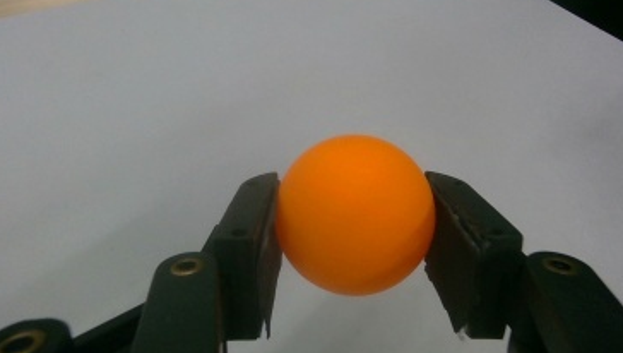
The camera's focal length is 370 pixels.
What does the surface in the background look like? Plain, pale grey and smooth
I wonder if the orange ball near (355, 215) is further away from the camera than point (257, 36). no
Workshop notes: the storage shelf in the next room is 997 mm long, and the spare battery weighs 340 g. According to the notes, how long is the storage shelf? 997 mm
Calculate the distance from point (257, 36) to the orange ball near (355, 215). I need it in inches. about 10.0 in
What is the depth value of point (416, 292) in inches? about 7.4 in
From the camera's viewpoint, is point (213, 271) closer in than point (120, 179)? yes
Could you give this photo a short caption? Gripper holding an orange ball
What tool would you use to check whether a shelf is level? A spirit level
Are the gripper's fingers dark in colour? Yes, the gripper's fingers are dark, close to black.
